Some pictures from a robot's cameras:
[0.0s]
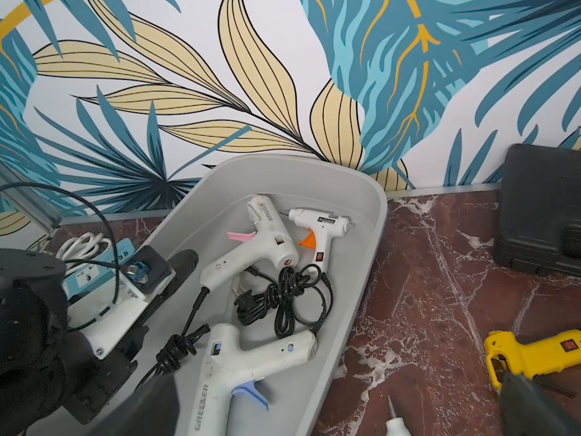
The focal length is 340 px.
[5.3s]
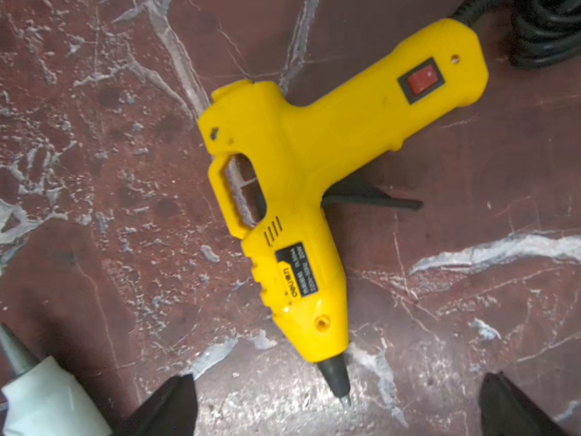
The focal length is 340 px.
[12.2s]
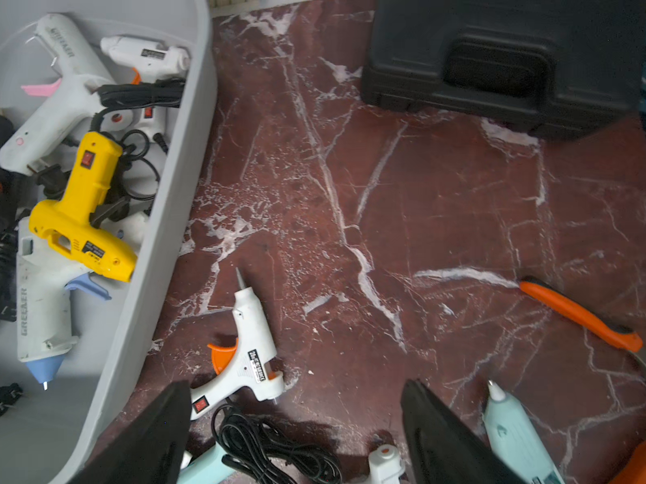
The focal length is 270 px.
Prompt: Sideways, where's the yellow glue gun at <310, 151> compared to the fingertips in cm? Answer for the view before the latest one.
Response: left: 1.1

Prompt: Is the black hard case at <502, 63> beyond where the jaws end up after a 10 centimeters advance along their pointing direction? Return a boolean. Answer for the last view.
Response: True

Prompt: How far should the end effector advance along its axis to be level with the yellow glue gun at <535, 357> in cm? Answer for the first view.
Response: 20.6

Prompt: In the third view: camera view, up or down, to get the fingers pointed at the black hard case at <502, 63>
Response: up

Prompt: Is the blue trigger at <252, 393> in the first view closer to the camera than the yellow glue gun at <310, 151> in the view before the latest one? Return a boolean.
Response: False

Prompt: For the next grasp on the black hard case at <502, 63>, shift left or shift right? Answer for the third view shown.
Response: right

